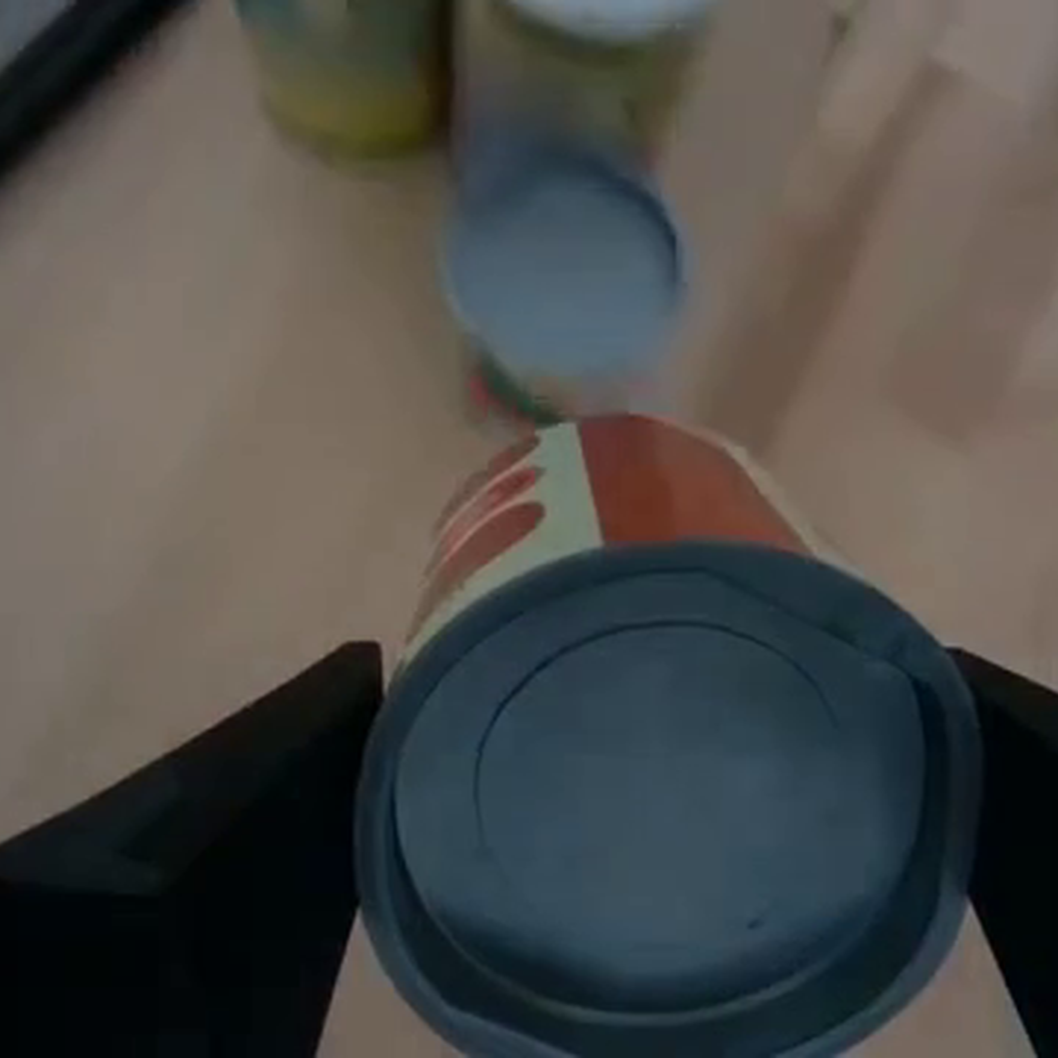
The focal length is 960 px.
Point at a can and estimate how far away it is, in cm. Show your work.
Position in the image: (653, 747)
Edge pixels: (371, 736), (980, 736)
Apparent size = 980 - 371 = 609 px
Real size ≈ 5.8 cm
Distance = focal length · real size / apparent size = 960 · 5.8 / 609 = 9.1 cm
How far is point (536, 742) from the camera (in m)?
0.092
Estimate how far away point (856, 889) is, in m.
0.096
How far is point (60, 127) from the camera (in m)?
0.334
